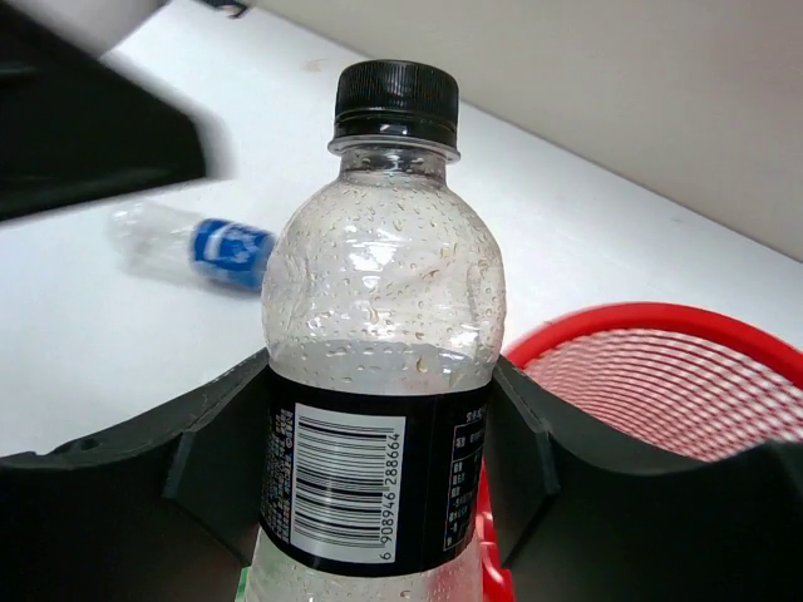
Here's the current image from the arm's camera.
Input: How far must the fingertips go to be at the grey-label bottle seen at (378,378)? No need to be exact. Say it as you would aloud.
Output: four centimetres
